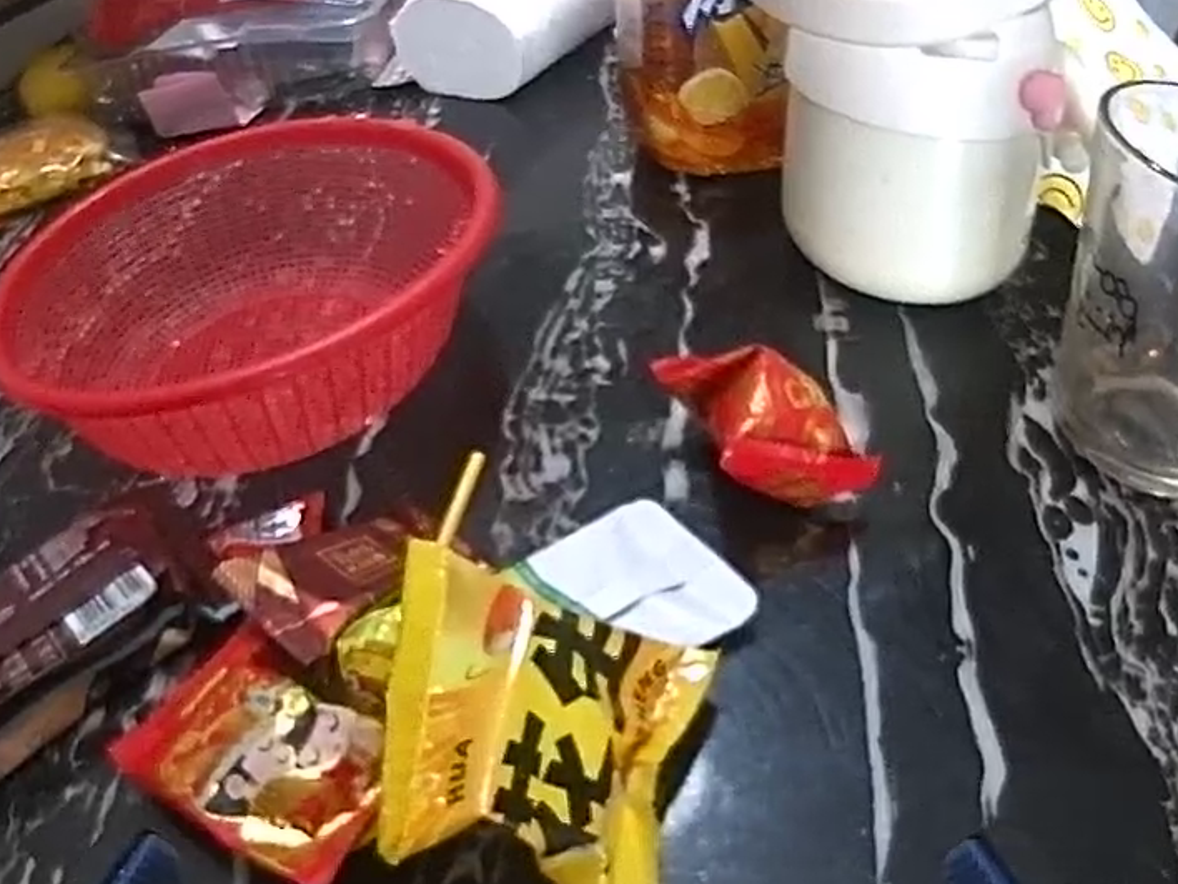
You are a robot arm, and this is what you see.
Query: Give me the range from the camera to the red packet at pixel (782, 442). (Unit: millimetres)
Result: approximately 270 millimetres
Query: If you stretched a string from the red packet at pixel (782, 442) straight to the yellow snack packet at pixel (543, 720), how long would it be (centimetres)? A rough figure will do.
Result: approximately 11 centimetres
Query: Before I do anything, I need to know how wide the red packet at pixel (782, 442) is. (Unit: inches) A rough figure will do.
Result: approximately 2 inches
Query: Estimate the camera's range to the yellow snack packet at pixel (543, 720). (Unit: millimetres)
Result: approximately 211 millimetres
